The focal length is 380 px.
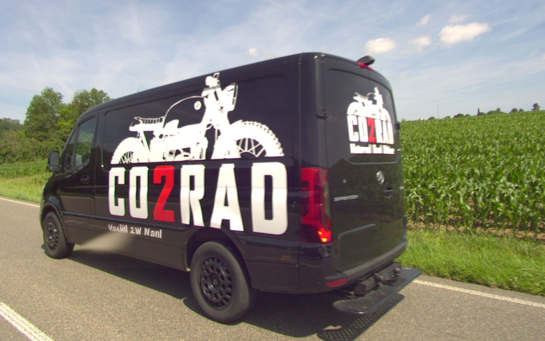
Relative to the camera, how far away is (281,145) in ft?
9.84

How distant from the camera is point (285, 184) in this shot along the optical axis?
2.96 metres

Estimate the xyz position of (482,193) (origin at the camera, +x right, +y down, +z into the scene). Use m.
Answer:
(1.18, 0.12, 2.21)

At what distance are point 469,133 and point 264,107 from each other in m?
1.54

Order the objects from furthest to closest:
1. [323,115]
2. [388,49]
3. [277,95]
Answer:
[277,95] > [323,115] > [388,49]

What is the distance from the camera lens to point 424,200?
2.38 meters

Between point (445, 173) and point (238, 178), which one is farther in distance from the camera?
point (238, 178)

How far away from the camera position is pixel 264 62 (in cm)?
310

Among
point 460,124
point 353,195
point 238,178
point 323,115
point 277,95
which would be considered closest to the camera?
point 460,124

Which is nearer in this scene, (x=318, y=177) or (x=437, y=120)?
(x=437, y=120)

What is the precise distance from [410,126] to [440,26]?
0.61 meters

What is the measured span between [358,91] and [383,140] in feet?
1.33

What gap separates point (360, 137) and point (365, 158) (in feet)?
0.53

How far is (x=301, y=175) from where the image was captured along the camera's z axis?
287cm

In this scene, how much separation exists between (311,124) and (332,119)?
24 cm

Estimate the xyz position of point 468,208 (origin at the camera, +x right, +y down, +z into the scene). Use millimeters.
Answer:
(1163, 219, 2338)

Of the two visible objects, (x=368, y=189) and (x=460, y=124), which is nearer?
(x=460, y=124)

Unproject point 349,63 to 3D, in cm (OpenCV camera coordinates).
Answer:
(55, -75, 274)

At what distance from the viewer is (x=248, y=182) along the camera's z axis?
10.5 ft

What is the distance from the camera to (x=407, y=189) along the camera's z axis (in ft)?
7.96

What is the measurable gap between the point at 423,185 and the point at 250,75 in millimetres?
1647

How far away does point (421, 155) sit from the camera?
2.39 metres

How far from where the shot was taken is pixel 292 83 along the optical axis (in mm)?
3021
